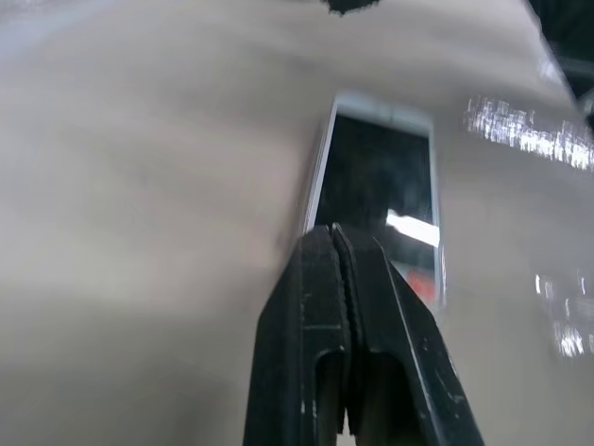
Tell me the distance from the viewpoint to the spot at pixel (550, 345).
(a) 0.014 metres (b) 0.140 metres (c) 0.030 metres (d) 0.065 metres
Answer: b
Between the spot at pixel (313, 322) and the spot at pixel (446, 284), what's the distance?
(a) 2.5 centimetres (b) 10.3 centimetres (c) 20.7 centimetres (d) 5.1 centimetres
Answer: b
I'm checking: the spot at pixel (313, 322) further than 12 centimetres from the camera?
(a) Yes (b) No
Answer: b
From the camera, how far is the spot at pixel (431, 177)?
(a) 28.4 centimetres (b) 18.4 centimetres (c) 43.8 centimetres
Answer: b
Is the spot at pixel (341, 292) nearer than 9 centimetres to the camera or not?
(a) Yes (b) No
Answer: a
